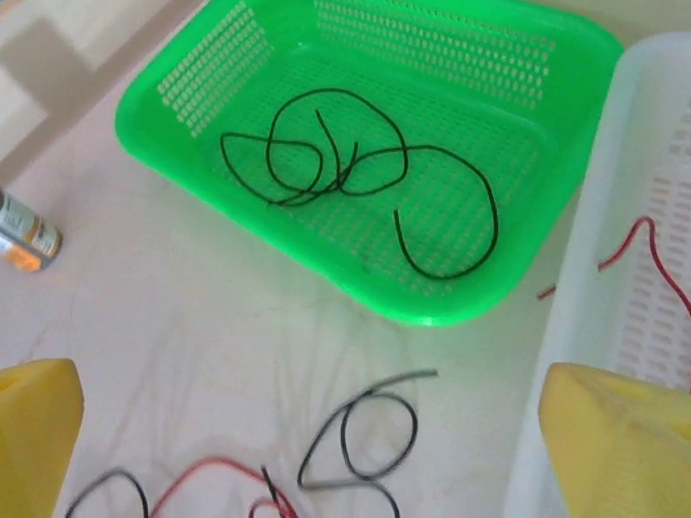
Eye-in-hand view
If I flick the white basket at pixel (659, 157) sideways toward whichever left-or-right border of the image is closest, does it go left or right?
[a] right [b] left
[a] right
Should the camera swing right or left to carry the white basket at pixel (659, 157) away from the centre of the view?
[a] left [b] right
[a] left
